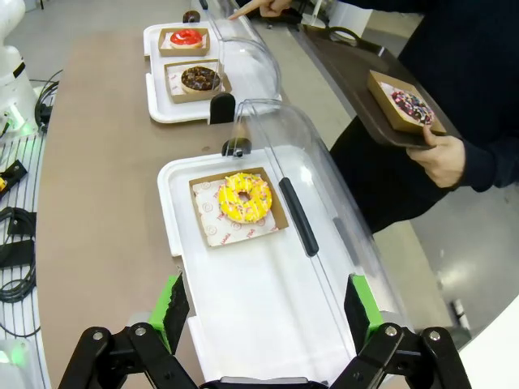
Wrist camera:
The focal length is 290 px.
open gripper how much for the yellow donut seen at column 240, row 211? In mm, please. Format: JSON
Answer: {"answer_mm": 91}
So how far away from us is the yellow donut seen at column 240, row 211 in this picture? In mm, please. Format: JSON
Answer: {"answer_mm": 491}
